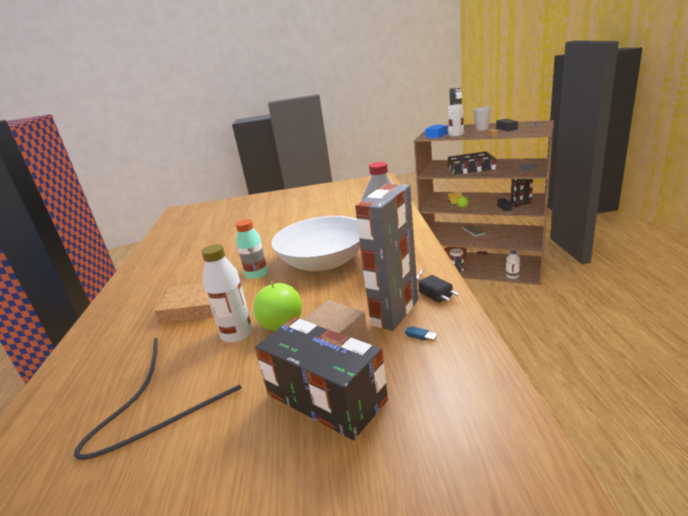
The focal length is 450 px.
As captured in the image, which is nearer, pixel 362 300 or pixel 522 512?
pixel 522 512

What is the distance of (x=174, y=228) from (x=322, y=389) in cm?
81.2

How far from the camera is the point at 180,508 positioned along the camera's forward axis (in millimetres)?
433

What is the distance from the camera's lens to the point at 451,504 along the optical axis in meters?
0.40

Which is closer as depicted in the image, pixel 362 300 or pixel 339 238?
pixel 362 300

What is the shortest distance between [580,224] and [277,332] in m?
2.33

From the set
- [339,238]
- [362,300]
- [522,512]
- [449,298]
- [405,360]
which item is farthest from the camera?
[339,238]

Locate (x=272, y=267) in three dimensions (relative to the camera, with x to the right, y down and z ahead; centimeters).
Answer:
(-13.9, 1.7, 87.0)

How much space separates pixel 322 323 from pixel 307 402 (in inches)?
4.32

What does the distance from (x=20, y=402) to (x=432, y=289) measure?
1.950 ft

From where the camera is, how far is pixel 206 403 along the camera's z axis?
55.1 cm

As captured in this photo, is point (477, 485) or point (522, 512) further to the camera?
point (477, 485)

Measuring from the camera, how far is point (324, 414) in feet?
1.60

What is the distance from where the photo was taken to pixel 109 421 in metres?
0.55

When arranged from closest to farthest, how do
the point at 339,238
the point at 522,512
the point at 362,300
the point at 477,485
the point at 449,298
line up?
the point at 522,512, the point at 477,485, the point at 449,298, the point at 362,300, the point at 339,238

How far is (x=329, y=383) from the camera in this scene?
1.496 feet

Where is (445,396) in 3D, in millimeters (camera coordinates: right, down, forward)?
(116, 159, 514)

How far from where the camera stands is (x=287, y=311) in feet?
2.11

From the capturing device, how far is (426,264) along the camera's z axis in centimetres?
79.7

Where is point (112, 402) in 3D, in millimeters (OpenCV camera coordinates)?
(-300, 187, 583)

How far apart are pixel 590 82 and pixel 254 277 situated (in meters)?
2.06

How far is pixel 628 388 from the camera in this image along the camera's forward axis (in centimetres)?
166.9

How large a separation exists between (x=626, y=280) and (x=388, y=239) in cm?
219.2
